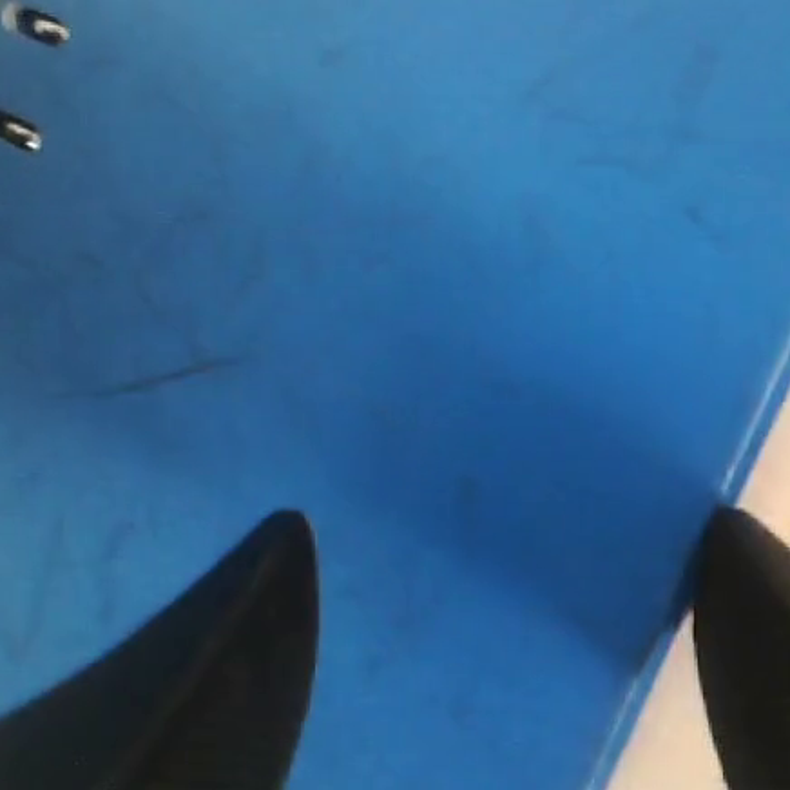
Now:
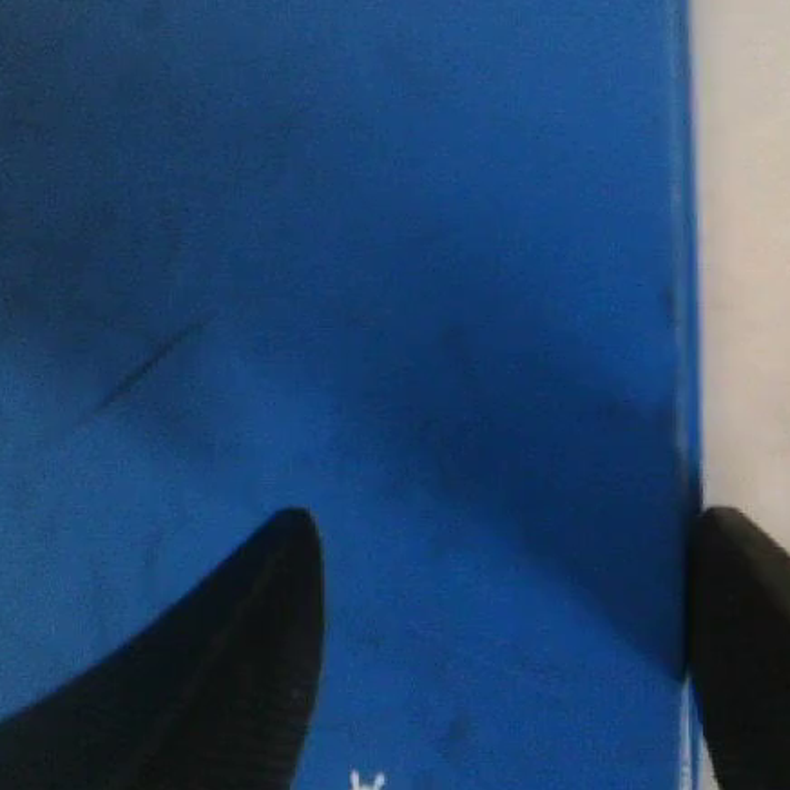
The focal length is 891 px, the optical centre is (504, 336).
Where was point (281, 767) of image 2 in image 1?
on the gripper
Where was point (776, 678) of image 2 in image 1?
on the gripper
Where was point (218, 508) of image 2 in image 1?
[461, 421]
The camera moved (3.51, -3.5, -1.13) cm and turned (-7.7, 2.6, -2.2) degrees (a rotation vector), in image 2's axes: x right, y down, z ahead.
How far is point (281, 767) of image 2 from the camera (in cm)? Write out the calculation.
In image 1: it moves with the camera, so can't triangulate
Depth ≈ 10.1 cm
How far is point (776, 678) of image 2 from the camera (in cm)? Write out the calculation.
In image 1: it moves with the camera, so can't triangulate
Depth ≈ 8.3 cm
